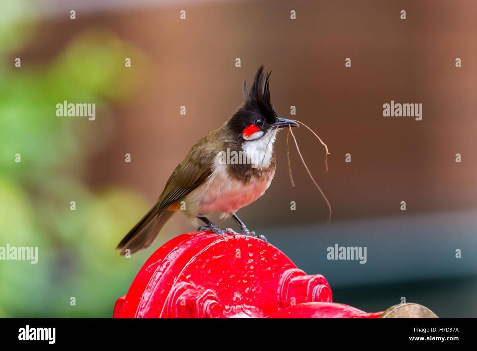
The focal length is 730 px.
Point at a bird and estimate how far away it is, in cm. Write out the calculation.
Position in the image: (220, 171)
Edges: (124, 254), (275, 111)
Size in pixels = √((275 - 124)² + (254 - 111)²) = 208 px
Actual size ≈ 17.5 cm
Distance = focal length · actual size / size in pixels = 730 · 17.5 / 208 = 61.4 cm
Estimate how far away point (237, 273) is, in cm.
48.1
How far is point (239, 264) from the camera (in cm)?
48.3
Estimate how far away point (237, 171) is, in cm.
60.4
